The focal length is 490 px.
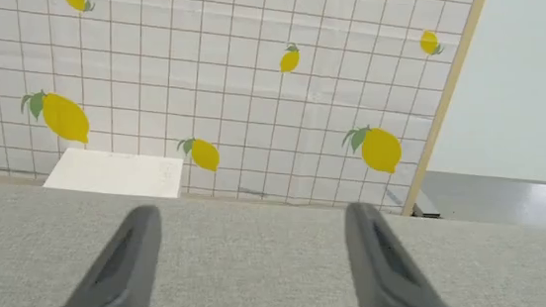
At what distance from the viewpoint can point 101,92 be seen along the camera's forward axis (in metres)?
0.841

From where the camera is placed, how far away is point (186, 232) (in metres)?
0.363

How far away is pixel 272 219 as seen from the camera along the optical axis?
40.5 cm

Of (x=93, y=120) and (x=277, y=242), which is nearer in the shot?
(x=277, y=242)

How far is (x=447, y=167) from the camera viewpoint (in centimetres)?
118.5

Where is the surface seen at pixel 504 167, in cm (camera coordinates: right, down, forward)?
(55.0, 3.5, 120.6)

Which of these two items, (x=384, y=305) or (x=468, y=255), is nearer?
(x=384, y=305)

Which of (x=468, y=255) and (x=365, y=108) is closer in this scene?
(x=468, y=255)

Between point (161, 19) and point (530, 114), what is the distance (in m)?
0.845

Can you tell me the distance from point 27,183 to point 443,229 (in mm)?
782

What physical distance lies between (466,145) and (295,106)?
0.494m

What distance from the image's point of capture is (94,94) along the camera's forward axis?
0.841 m

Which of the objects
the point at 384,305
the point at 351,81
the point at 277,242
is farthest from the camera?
the point at 351,81

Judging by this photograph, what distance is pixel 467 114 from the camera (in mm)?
1127

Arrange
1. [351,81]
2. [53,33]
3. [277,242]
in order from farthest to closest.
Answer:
[351,81]
[53,33]
[277,242]

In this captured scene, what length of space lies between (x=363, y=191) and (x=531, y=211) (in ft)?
1.627

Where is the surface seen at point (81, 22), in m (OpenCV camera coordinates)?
(-0.314, -0.215, 0.784)

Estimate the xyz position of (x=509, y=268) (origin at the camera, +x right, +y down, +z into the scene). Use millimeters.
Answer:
(181, 89, 383)

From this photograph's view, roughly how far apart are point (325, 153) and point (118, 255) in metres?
0.850

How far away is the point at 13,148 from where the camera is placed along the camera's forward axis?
34.36 inches

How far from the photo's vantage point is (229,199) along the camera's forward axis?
0.955 meters

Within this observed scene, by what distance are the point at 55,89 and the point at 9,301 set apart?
636 millimetres

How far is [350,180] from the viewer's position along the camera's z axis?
3.174 feet
